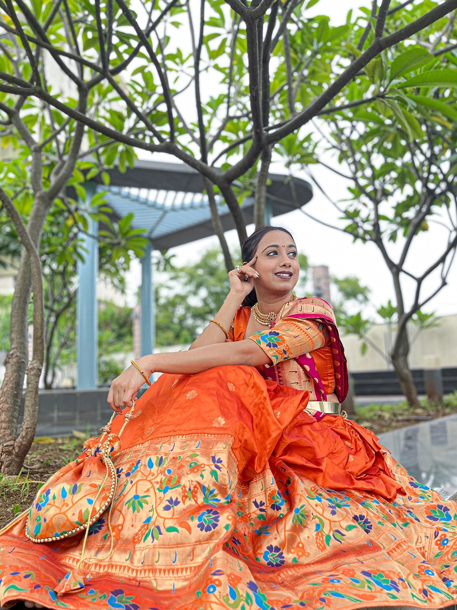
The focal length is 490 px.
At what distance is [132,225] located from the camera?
27.7ft

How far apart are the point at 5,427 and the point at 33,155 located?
1530mm

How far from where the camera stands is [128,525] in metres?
1.22

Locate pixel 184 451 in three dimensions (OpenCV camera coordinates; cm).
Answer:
(-12, 39, 131)

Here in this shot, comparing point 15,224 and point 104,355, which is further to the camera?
point 104,355

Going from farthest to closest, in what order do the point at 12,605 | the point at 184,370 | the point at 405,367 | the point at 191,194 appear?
the point at 191,194
the point at 405,367
the point at 184,370
the point at 12,605

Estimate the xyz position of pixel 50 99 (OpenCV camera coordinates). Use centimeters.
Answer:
(-72, -83, 200)

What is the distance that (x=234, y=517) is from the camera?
3.91 ft

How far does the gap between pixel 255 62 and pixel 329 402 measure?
1.24 metres

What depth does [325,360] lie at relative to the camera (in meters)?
1.78

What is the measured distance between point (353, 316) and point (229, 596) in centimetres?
563

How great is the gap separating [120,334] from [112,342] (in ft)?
3.47

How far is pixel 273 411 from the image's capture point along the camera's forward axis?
145cm

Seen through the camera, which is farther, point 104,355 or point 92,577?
point 104,355

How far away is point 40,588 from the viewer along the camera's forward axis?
40.9 inches

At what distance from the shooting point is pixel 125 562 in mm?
1170

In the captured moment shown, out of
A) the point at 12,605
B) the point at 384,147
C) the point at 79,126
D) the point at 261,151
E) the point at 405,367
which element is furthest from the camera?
the point at 405,367

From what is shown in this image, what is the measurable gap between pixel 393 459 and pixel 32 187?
2308 millimetres

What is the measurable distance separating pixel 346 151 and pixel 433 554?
3973 mm

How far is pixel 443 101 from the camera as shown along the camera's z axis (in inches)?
121

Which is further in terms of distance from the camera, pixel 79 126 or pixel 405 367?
pixel 405 367

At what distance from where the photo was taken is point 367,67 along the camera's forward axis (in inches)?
81.5

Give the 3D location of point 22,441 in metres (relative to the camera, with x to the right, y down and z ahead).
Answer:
(-0.85, 0.56, 2.02)
